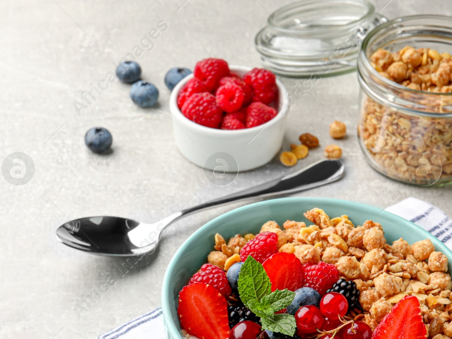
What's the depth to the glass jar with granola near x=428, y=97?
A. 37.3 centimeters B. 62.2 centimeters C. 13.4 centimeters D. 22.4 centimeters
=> B
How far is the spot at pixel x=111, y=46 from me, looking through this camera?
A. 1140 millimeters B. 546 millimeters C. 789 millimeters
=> C
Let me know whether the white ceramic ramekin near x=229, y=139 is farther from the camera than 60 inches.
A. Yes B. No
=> B
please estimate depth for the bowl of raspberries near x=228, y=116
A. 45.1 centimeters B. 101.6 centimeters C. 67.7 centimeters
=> C
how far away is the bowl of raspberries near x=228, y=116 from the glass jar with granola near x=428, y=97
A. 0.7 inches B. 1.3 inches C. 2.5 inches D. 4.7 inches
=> D
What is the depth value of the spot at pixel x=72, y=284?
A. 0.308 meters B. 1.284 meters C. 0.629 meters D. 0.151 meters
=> C
